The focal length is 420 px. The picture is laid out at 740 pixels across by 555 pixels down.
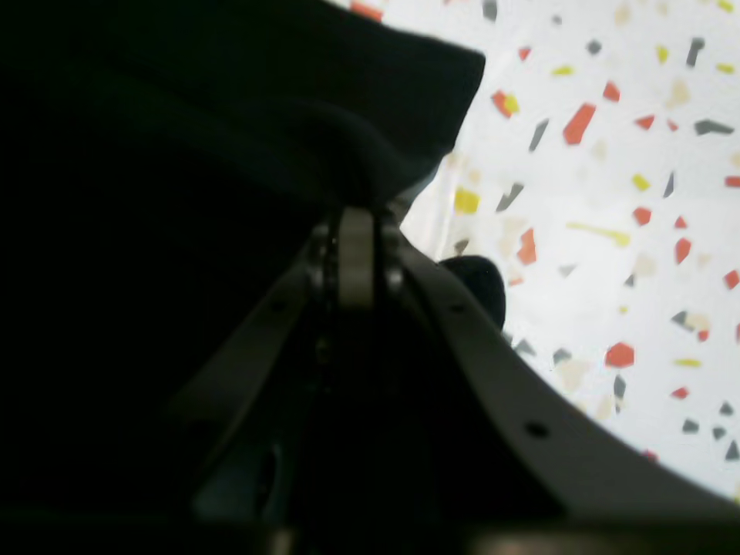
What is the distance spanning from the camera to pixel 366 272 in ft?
0.316

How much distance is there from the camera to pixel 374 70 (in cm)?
15.7

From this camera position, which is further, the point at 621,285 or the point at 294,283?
the point at 621,285

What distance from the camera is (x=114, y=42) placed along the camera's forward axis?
14.2 centimetres

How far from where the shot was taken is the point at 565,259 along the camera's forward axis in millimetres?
183

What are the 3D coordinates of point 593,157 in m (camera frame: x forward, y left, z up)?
(0.185, -0.097, 0.052)

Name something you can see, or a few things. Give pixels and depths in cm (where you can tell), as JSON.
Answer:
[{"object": "t-shirt", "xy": [102, 192]}, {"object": "table", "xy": [643, 231], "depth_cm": 18.7}]

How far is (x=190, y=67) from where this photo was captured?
14.6 cm

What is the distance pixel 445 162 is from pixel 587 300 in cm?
8.6

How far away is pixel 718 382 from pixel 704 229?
0.228 feet

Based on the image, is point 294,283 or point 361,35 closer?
point 294,283

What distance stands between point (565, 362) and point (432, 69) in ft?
0.437

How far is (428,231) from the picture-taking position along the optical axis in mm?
176

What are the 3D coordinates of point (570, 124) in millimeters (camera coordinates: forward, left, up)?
(184, -87, 66)

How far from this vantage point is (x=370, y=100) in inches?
6.16

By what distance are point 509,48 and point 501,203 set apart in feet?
0.219

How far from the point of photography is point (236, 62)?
0.148m

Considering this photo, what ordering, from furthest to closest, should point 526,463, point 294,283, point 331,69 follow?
point 331,69
point 294,283
point 526,463
